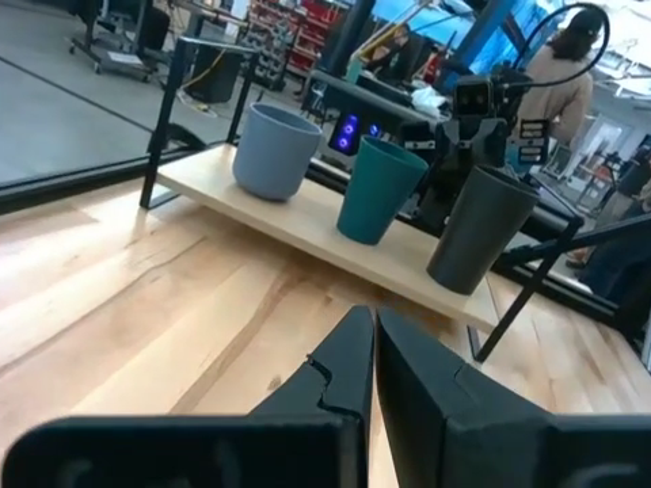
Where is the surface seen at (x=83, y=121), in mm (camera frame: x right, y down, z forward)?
(-1300, -659, 2371)

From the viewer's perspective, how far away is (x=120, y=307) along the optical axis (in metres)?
0.365

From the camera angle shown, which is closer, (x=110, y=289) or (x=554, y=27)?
(x=110, y=289)

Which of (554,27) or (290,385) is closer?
(290,385)

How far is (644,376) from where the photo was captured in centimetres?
69.3

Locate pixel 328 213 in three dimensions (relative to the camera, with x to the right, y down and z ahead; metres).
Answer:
(0.005, -0.041, 0.591)

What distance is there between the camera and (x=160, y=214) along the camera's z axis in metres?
0.503

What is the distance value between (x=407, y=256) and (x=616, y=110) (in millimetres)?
4108

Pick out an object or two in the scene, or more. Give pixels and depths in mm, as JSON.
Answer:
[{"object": "shelf", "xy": [301, 222], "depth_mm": 533}]

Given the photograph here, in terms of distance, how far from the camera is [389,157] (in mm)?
487

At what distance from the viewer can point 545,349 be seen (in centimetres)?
64.1

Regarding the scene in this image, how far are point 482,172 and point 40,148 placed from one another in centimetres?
214.0

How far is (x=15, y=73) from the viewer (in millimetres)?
2525

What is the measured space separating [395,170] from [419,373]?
44.1 centimetres

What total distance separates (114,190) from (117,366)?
26.1 cm

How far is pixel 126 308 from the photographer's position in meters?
0.366

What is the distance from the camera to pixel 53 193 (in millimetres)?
451

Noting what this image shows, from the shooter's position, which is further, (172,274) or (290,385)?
(172,274)
